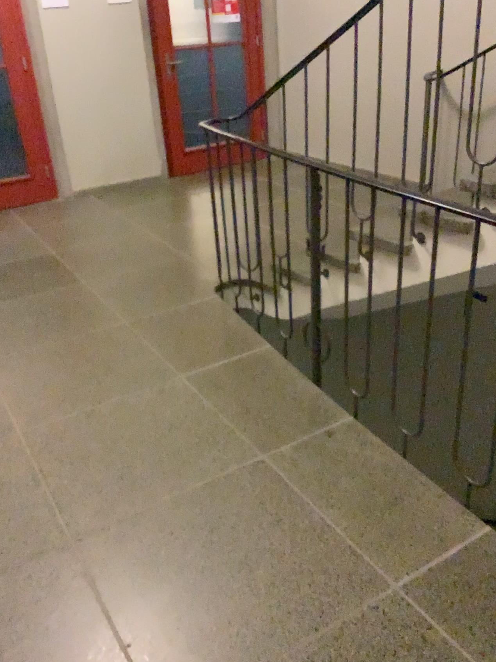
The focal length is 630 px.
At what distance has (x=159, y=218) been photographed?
16.1ft

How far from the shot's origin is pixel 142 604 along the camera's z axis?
169 cm

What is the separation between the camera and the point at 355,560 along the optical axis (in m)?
1.78

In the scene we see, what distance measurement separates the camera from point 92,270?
395cm

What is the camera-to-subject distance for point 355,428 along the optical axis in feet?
7.66

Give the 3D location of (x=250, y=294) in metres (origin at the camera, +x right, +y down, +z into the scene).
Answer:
(0.01, -0.20, 3.39)

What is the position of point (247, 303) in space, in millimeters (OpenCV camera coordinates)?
(-2, -148, 3310)

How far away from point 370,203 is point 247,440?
0.97m

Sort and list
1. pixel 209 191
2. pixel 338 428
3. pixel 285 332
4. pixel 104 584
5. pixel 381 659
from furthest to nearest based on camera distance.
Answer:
pixel 209 191 → pixel 285 332 → pixel 338 428 → pixel 104 584 → pixel 381 659

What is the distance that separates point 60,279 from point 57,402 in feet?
4.72

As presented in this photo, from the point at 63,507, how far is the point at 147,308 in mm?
1511

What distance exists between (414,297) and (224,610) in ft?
5.11

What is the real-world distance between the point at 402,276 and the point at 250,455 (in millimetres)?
1116

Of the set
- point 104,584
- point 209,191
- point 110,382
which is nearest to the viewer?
point 104,584

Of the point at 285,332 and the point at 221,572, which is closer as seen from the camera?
the point at 221,572

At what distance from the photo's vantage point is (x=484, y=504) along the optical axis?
1860mm

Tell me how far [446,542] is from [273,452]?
26.5 inches

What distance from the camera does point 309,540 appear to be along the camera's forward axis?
6.10ft

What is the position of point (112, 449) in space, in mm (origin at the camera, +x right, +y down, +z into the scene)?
(-497, 436, 2316)

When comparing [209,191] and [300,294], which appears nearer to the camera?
[300,294]

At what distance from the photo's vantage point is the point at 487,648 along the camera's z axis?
59.9 inches

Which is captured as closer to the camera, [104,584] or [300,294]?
[104,584]

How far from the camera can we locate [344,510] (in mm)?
1954
